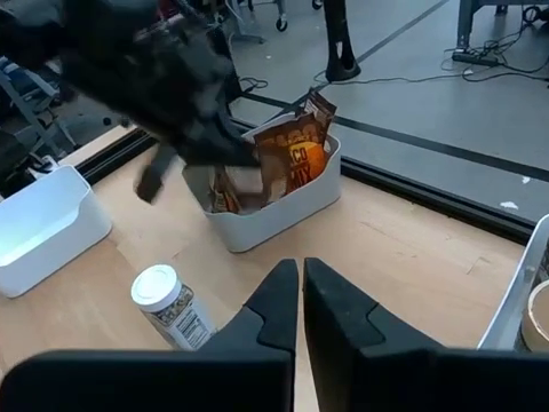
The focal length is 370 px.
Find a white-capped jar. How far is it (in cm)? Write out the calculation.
Location: (165, 298)
Edge pixels: (153, 325), (193, 290)
Apparent size = √((193 − 153)² + (325 − 290)²) = 53 px
Real size ≈ 4.7 cm
Depth = focal length × real size ÷ apparent size = 370 × 4.7 ÷ 53 = 32.8 cm
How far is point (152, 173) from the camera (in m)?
0.31
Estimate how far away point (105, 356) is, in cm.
3.5
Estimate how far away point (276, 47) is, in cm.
338.2
